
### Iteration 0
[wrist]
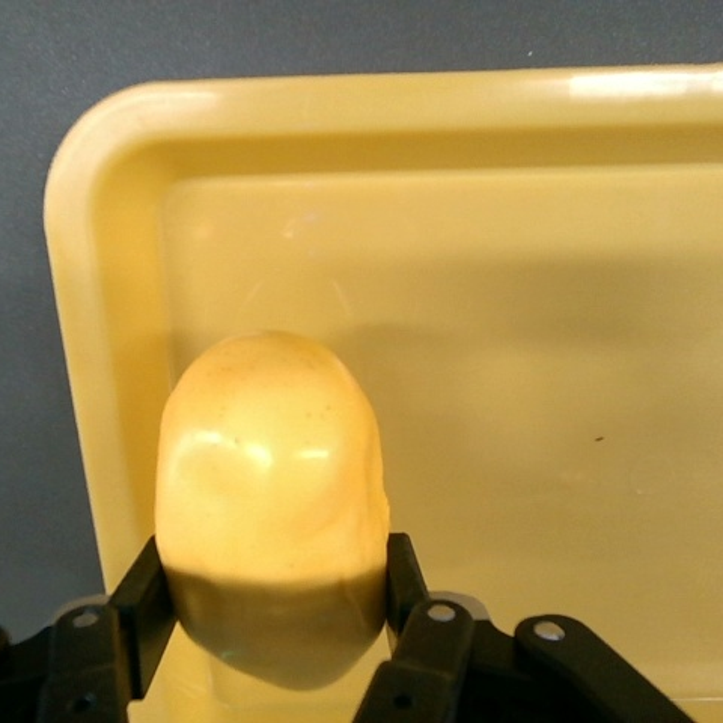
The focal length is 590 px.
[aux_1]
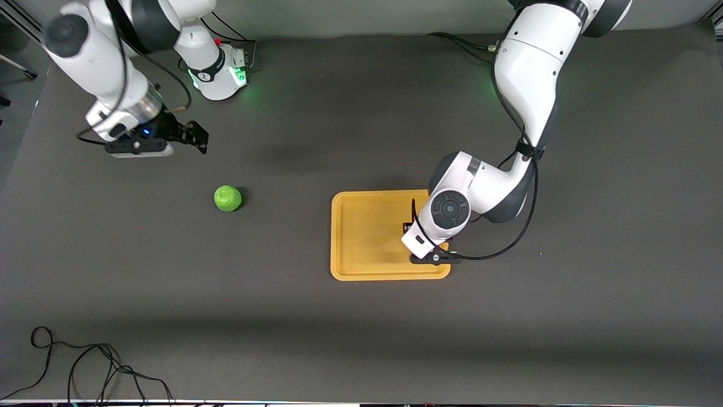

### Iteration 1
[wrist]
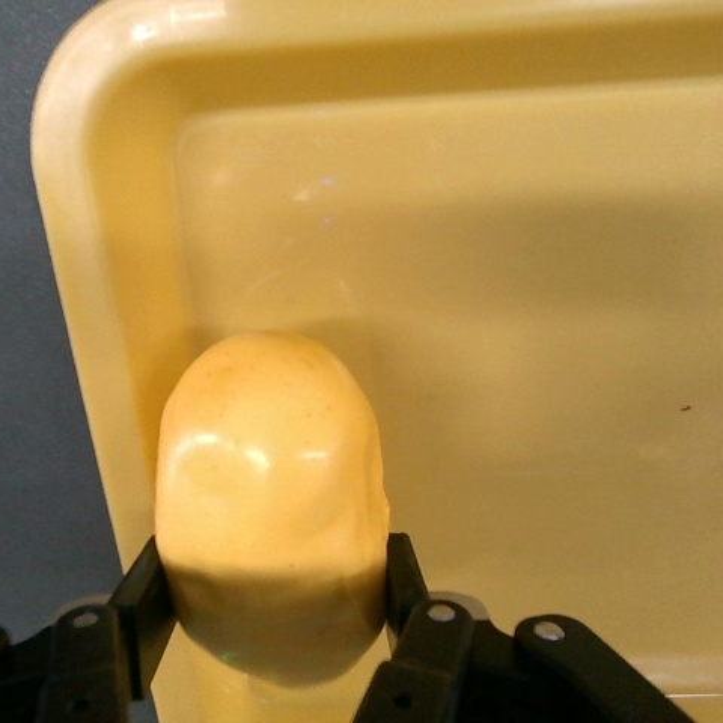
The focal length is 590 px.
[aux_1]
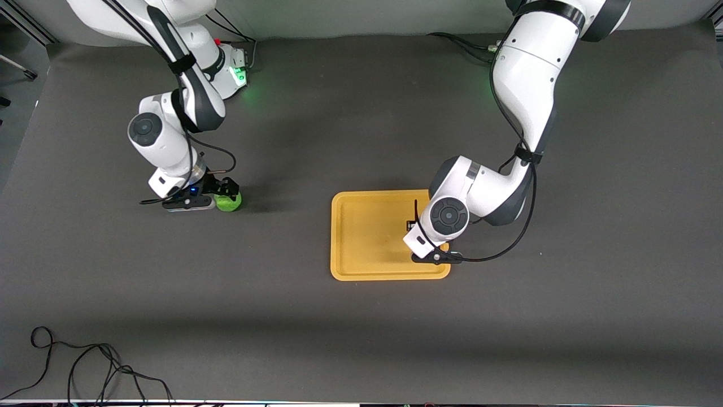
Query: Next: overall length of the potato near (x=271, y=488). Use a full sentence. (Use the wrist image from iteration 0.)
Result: Measured along its longest side, the potato near (x=271, y=488) is about 8.7 cm.
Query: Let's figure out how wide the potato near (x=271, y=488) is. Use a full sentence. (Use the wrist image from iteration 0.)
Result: The real-world width of the potato near (x=271, y=488) is close to 5.8 cm.
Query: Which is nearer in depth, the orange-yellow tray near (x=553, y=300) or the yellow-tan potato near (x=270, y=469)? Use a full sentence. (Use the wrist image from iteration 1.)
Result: Between the orange-yellow tray near (x=553, y=300) and the yellow-tan potato near (x=270, y=469), the one more in the foreground is the yellow-tan potato.
